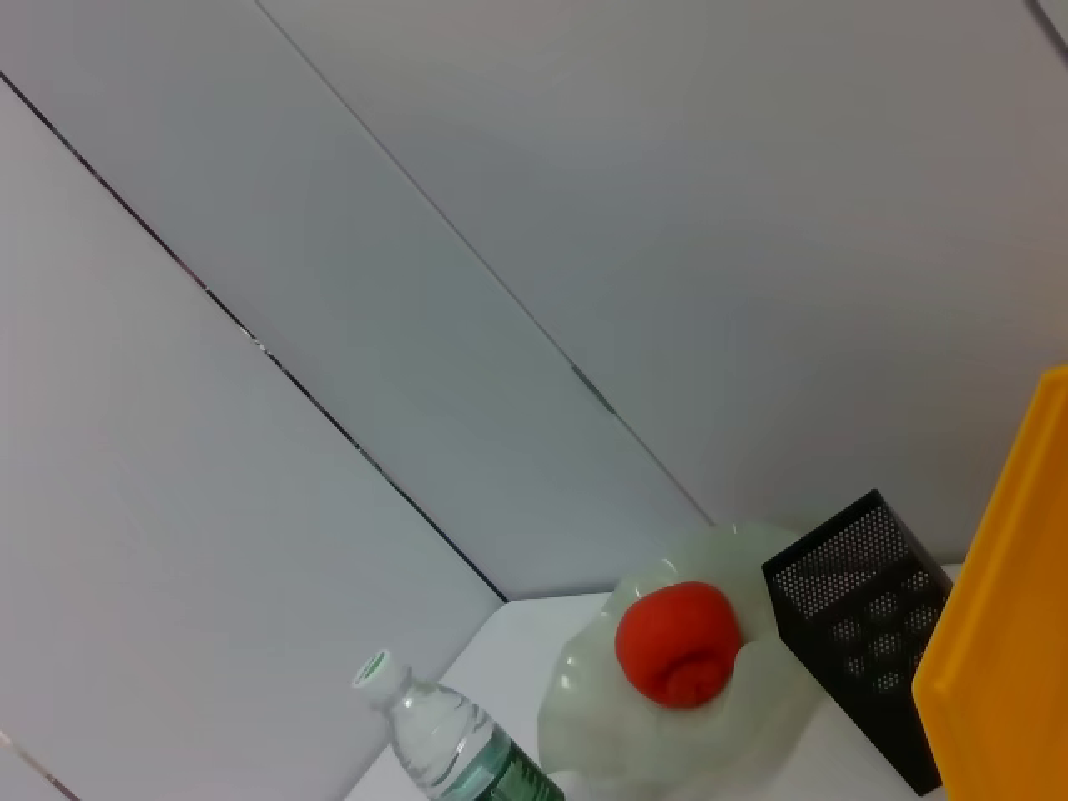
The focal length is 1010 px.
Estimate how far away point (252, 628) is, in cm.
98.5
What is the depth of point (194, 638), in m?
0.956
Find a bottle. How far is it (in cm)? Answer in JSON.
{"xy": [443, 741], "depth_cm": 61.6}
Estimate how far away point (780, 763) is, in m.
0.578
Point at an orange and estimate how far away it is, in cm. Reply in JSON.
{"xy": [676, 638], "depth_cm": 66.6}
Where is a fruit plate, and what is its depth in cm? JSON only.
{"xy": [576, 726], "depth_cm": 69.1}
